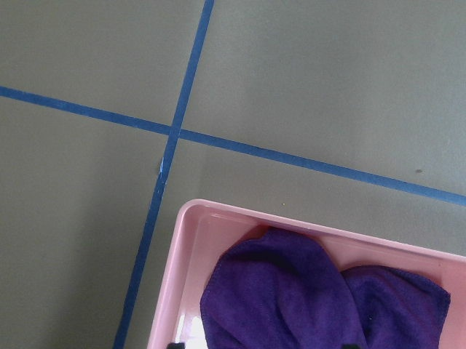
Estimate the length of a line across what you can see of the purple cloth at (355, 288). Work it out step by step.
Real size ≈ 23.5 cm
Opposite edges: (206, 288), (440, 288)
Apparent size = 440 - 206 = 234 px
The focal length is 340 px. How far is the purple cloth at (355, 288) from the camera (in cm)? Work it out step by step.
Distance from the camera = focal length × real size / apparent size = 340 × 23.5 / 234 = 34.1 cm
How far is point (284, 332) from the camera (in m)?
0.31
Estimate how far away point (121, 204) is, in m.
0.34
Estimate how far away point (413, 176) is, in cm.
36.1
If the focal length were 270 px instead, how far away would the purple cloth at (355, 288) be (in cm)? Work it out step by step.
Distance from the camera = focal length × real size / apparent size = 270 × 23.5 / 234 = 27.1 cm
